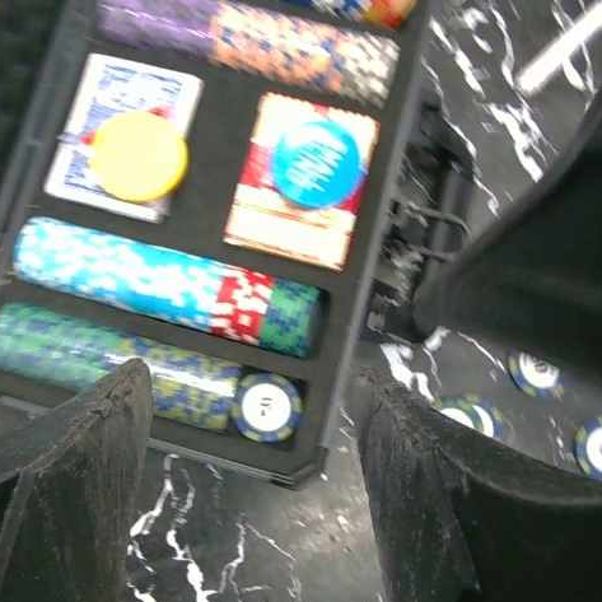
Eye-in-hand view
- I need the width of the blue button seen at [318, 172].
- ~1.9 inches
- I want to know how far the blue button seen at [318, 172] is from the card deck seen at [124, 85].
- ~5.0 inches
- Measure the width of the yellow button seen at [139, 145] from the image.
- ~2.0 inches
